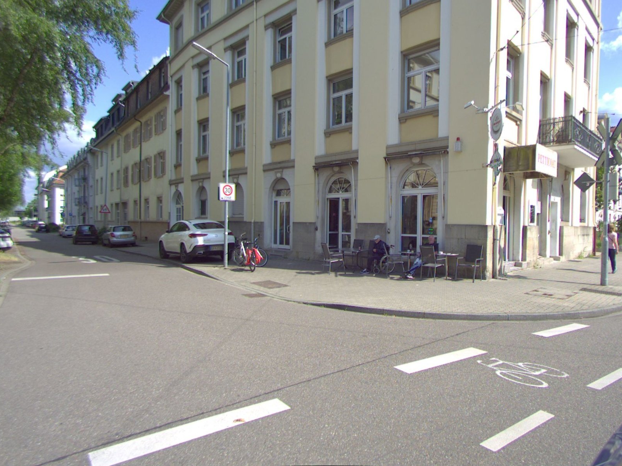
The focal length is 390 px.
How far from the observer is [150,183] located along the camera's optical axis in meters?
30.7

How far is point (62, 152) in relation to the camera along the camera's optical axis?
15.5 m

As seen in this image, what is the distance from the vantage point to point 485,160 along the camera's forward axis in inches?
434

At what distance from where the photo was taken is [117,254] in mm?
20454

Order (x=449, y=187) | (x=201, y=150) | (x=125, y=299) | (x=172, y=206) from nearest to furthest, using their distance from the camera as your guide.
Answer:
(x=125, y=299) → (x=449, y=187) → (x=201, y=150) → (x=172, y=206)

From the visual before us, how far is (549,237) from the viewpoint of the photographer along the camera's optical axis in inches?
597

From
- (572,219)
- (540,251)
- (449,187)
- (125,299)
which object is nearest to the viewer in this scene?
(125,299)

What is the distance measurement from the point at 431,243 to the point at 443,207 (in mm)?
1177

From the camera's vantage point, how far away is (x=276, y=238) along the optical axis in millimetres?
18620

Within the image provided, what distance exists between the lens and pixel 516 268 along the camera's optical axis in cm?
1237

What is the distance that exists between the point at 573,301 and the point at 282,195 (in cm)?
1290

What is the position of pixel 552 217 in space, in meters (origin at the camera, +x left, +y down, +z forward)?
(-9.85, -0.61, 15.24)

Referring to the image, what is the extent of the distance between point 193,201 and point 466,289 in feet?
60.3

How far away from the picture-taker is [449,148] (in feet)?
38.6

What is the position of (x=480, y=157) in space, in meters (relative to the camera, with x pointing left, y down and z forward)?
(-4.99, -2.12, 11.10)

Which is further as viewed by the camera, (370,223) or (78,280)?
(370,223)

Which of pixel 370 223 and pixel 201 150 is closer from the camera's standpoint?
pixel 370 223

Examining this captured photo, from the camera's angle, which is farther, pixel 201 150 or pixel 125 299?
pixel 201 150

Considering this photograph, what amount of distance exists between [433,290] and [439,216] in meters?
3.54

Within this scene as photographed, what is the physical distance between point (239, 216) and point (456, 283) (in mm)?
12934

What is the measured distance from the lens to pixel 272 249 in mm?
18393

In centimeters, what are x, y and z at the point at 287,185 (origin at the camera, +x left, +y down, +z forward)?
(105, -210, 1784)

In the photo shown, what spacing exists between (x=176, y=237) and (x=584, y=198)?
66.8 feet
